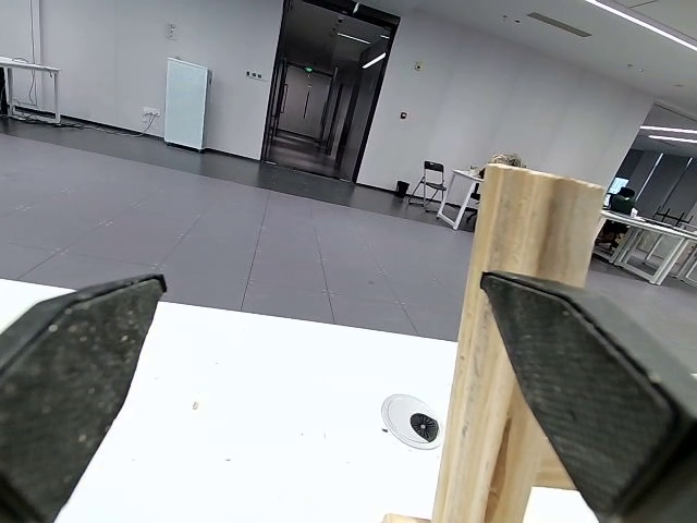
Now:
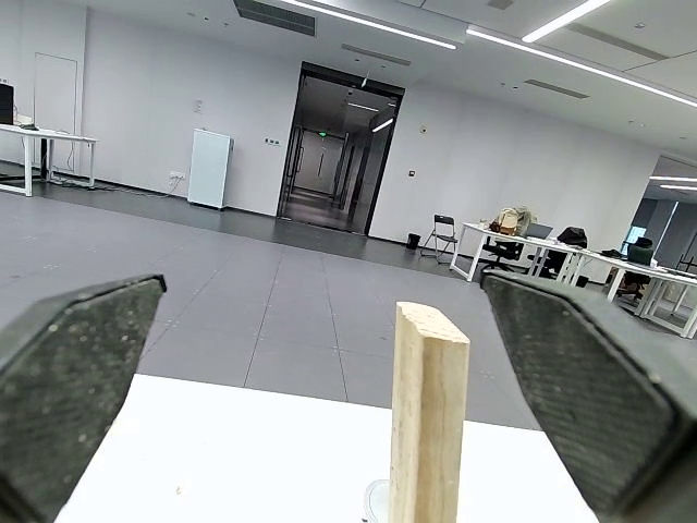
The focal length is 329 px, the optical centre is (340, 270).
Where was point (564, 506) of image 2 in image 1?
hidden
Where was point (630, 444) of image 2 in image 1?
on the gripper
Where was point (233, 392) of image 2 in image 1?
[241, 317]
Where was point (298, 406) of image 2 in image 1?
[309, 331]
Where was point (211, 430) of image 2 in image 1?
[224, 351]
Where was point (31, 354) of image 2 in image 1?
on the gripper
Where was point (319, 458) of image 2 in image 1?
[335, 376]
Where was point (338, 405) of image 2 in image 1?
[347, 331]
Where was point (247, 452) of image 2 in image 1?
[263, 370]
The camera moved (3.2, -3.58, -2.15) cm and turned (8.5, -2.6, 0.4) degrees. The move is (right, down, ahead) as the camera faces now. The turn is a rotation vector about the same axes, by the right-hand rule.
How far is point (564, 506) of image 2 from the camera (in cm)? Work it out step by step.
Match in image 1: hidden, so can't triangulate
Depth by eye ≈ 34.9 cm
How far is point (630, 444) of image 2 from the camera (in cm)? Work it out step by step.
Match in image 1: it moves with the camera, so can't triangulate
Depth by eye ≈ 4.9 cm
